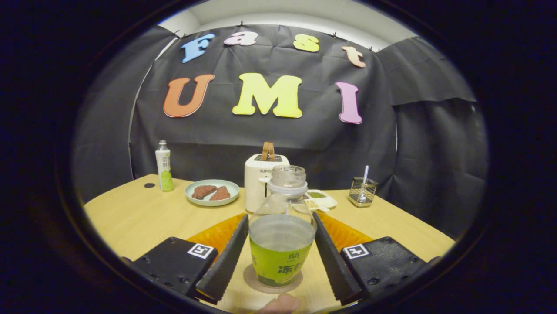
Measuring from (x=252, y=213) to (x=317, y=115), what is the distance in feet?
1.920

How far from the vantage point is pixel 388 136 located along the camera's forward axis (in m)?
0.735

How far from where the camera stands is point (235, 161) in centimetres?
62.4

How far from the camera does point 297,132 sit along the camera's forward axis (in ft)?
2.157

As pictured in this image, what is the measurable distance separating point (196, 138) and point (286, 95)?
509 millimetres

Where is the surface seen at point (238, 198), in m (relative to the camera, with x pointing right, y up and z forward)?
(-0.158, -0.157, 0.468)

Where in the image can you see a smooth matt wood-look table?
[143, 218]

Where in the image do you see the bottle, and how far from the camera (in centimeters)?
(282, 244), 9.5 centimeters

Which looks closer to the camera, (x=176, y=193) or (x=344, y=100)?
(x=176, y=193)

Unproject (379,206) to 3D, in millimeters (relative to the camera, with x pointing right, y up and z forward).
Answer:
(375, -205, 417)

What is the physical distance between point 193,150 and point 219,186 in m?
0.264

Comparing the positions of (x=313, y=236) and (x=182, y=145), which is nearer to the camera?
(x=313, y=236)

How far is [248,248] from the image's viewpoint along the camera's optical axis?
0.212 metres

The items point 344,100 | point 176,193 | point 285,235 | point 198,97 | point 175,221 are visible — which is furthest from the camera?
point 344,100

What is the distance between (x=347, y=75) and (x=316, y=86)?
0.944 feet

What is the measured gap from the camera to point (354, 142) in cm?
70.9

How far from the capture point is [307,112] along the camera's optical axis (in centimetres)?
65.9

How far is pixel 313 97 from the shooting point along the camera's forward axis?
2.165ft

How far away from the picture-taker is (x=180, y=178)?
0.585 meters
